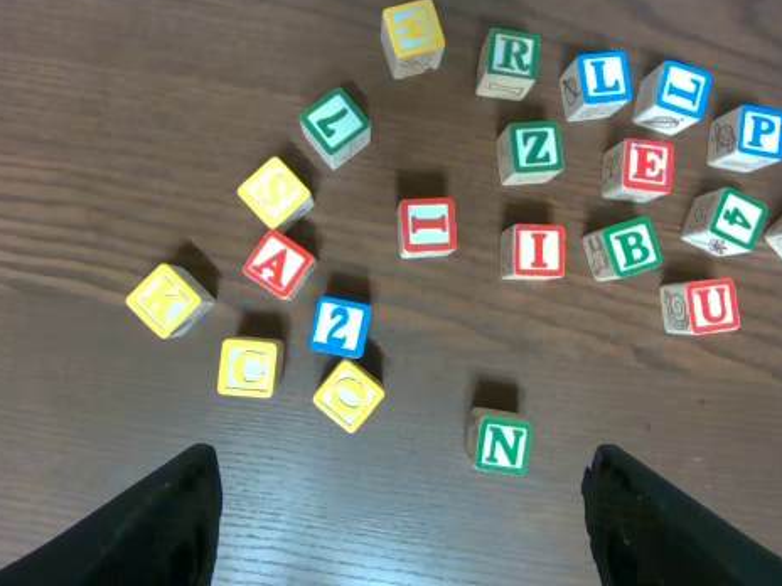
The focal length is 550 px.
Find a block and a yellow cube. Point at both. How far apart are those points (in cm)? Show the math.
Block: pixel (171, 300), depth ≈ 29.6 cm
Yellow cube: pixel (348, 398), depth ≈ 30.2 cm
Gap in the image plane ≈ 11.0 cm
Depth gap = 30.2 - 29.6 = 0.6 cm
Distance = sqrt(gap in the image plane^2 + depth gap^2) = sqrt(11.0^2 + 0.6^2) = 11.0 cm
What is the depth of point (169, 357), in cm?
32.4
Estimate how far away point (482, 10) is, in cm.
35.0
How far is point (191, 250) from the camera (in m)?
0.33
